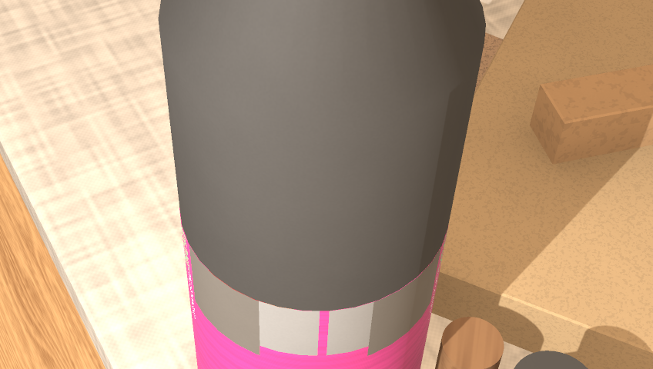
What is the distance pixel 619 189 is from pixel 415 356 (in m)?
0.14

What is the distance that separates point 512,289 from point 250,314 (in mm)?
138

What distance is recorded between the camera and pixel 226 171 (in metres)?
0.27

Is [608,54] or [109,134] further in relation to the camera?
[109,134]

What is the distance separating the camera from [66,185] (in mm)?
537

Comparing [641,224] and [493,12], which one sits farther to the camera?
[493,12]

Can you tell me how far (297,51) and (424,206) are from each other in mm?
69

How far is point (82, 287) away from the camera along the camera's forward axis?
1.619 feet

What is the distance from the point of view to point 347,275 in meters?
0.29

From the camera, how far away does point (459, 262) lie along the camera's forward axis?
417 mm

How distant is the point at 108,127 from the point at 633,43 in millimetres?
285

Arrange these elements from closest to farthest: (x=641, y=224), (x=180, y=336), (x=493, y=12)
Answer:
1. (x=641, y=224)
2. (x=180, y=336)
3. (x=493, y=12)

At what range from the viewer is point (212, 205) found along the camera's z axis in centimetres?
28.3

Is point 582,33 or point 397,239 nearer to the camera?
point 397,239

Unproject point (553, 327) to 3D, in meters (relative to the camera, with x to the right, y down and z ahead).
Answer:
(0.091, 0.057, 0.407)

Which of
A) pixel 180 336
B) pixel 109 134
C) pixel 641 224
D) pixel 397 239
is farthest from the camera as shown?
pixel 109 134

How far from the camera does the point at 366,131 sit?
9.74 inches

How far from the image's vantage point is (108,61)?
60.3cm

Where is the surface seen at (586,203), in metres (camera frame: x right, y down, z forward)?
(0.113, 0.008, 0.440)

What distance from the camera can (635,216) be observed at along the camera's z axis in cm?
43.6

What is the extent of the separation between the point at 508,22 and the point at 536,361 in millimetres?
337

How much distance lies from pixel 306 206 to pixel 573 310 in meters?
0.18

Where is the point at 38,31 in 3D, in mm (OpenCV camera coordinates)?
(-176, -94, 618)
